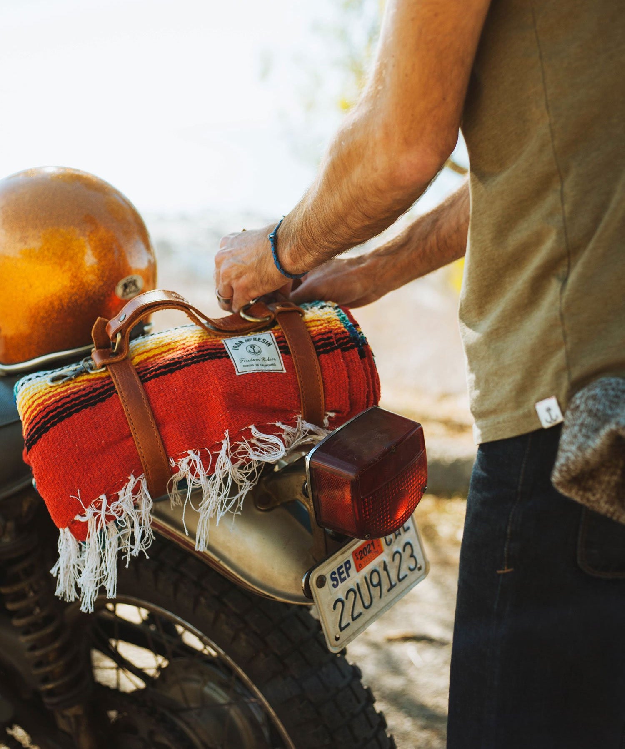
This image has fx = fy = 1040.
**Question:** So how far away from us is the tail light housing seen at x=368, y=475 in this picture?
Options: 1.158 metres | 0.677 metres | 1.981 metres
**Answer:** 1.158 metres

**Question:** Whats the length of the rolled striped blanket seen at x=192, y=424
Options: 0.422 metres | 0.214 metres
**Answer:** 0.422 metres

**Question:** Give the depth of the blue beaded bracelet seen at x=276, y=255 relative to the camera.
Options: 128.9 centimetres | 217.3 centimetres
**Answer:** 128.9 centimetres

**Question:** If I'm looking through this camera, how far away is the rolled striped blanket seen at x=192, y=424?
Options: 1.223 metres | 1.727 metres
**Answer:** 1.223 metres

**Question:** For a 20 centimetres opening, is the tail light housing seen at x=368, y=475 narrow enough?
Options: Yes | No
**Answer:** Yes

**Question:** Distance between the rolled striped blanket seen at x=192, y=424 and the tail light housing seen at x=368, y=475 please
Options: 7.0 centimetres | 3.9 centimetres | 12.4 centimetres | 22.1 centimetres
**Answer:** 22.1 centimetres

